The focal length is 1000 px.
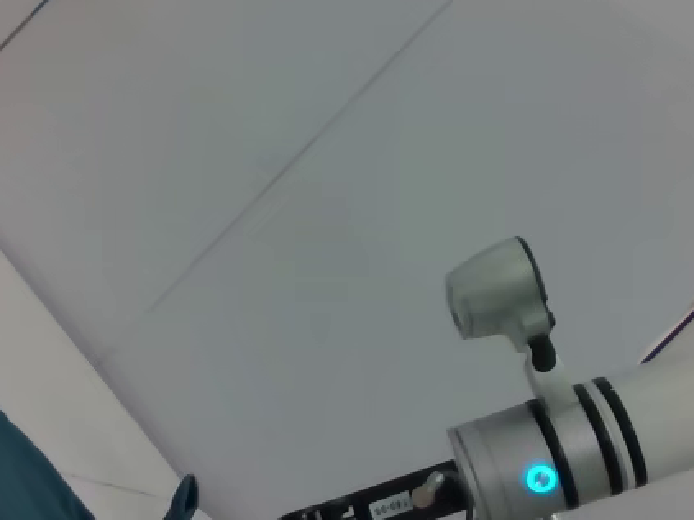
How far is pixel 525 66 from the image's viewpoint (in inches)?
37.55

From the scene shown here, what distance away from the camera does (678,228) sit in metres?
0.88

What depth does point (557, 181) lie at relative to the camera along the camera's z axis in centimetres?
91.7

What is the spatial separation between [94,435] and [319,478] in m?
0.21

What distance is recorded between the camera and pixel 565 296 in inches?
34.96

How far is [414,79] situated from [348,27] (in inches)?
3.68

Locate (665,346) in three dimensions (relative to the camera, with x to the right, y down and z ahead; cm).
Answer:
(26.4, 7.3, 85.5)

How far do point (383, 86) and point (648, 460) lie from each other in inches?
22.33

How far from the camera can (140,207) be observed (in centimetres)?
103.7

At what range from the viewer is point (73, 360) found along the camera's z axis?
955 mm

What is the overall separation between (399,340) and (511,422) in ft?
1.30

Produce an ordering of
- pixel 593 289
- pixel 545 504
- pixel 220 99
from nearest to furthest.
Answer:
pixel 545 504 < pixel 593 289 < pixel 220 99

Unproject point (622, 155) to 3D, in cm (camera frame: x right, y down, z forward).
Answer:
(24.1, -9.2, 90.6)

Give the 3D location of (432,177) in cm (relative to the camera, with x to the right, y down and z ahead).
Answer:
(8.0, -7.7, 95.3)

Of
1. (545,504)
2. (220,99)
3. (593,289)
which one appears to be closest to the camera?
(545,504)

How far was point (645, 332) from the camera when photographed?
861 millimetres

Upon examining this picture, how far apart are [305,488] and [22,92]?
1.815 ft

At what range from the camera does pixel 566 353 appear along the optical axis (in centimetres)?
87.4

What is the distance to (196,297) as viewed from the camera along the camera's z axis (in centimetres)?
99.3

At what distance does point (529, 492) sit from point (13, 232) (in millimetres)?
738

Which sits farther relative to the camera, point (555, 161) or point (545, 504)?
point (555, 161)

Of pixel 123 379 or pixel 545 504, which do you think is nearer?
pixel 545 504

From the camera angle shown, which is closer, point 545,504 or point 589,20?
point 545,504
